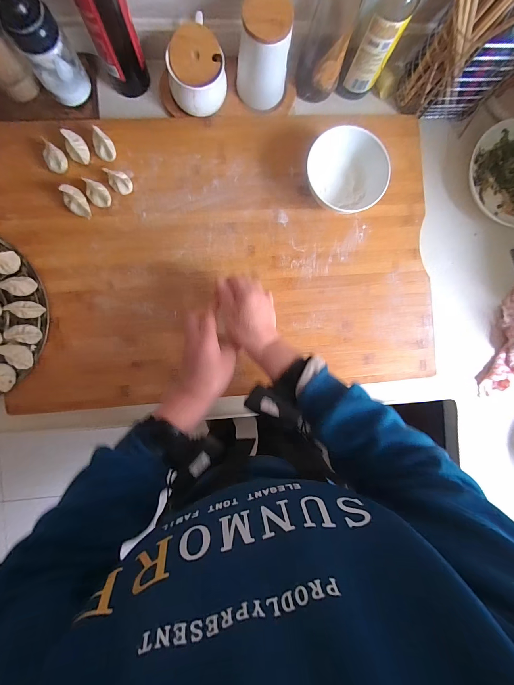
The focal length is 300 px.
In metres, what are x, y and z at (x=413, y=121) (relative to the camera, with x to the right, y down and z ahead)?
(0.266, -0.376, 0.513)

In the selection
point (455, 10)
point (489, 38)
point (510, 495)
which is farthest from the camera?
point (510, 495)

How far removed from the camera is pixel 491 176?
0.524 metres

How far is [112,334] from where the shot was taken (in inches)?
18.57

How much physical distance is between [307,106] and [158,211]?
1.006ft

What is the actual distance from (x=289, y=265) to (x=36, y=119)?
454mm

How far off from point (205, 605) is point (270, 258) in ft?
1.411

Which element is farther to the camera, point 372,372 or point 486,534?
point 372,372

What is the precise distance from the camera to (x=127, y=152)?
0.477m

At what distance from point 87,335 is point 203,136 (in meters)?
0.365

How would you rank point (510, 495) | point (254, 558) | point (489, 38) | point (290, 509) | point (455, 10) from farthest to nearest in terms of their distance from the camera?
1. point (510, 495)
2. point (489, 38)
3. point (455, 10)
4. point (290, 509)
5. point (254, 558)

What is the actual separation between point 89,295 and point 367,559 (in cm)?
48.0

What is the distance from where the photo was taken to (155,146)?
482 millimetres

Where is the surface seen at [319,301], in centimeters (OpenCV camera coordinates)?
(10.4, -6.7, 49.8)

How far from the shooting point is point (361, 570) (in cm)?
19.7

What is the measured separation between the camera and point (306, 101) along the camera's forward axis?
1.642ft

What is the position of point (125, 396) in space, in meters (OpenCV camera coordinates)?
(-0.206, 0.084, 0.471)

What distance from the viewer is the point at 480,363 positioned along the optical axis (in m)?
0.554

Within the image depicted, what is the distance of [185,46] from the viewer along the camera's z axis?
0.417 meters

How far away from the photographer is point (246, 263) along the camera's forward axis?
1.590 feet

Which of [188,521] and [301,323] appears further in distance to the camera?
[301,323]

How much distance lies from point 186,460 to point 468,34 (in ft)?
2.193

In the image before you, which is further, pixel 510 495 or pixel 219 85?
pixel 510 495
